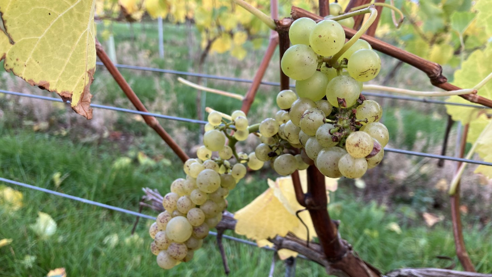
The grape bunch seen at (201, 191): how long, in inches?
3.5 inches.
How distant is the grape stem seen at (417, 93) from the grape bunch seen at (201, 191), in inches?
4.5 inches.
